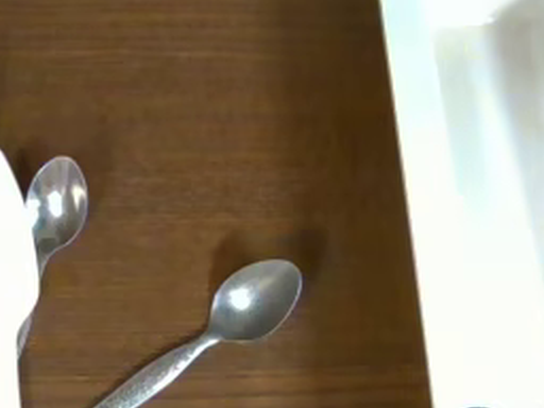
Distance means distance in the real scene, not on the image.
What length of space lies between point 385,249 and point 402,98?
0.229 feet

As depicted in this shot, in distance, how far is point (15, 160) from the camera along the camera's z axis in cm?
29.9

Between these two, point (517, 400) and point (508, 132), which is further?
point (508, 132)

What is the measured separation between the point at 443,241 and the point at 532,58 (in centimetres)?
12.1

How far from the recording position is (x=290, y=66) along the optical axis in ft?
1.070

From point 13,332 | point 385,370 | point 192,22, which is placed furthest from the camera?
point 192,22

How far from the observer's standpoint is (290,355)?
0.295 meters

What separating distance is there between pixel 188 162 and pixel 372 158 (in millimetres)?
81

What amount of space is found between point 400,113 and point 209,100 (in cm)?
8.9

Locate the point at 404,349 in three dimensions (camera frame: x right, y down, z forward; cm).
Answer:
(5.3, 6.0, 30.2)

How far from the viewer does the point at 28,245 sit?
284mm

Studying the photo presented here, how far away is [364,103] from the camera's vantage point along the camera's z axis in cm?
32.6

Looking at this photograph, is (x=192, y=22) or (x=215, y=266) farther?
(x=192, y=22)

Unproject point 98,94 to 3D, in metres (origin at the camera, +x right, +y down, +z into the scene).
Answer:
(-0.080, -0.051, 0.312)

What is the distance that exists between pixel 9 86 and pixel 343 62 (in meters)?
0.155

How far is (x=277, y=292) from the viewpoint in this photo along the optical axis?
28.2cm

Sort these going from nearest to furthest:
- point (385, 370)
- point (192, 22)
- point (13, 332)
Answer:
1. point (13, 332)
2. point (385, 370)
3. point (192, 22)

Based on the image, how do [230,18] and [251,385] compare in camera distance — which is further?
[230,18]

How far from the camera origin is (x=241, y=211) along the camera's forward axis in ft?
1.007

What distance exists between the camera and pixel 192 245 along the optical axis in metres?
0.301

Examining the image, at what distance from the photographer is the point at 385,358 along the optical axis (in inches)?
11.82

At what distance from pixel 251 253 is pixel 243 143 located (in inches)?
1.98

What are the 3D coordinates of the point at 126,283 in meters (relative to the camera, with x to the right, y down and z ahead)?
(-0.063, 0.035, 0.293)
